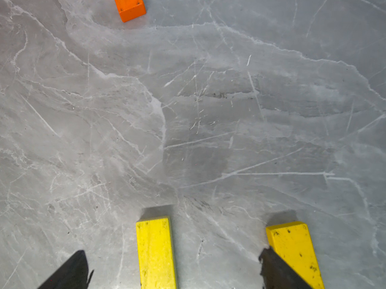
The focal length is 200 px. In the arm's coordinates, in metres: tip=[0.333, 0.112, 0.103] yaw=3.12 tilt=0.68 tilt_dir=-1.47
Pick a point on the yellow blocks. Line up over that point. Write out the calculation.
Yellow blocks: pixel (157, 267)
Spot straight below the gripper: (186, 228)
Error right in the picture ≈ -0.023 m
Error up in the picture ≈ -0.027 m
Picture right, in the arm's axes = (cos(yaw), sin(yaw)) = (cos(3.12), sin(3.12)) = (-1.000, 0.022)
Picture up, in the arm's axes = (-sin(yaw), cos(yaw)) = (-0.022, -1.000)
Move = error right · picture right + error up · picture up = -0.023 · (-1.000, 0.022) + (-0.027) · (-0.022, -1.000) = (0.024, 0.026) m
Target = tip + move = (0.333, 0.112) + (0.024, 0.026) = (0.357, 0.138) m
Length of the move = √(0.024² + 0.026²) = 0.035 m
Lined up before moving (within 0.02 m)? 0.035 ≥ 0.02, so no
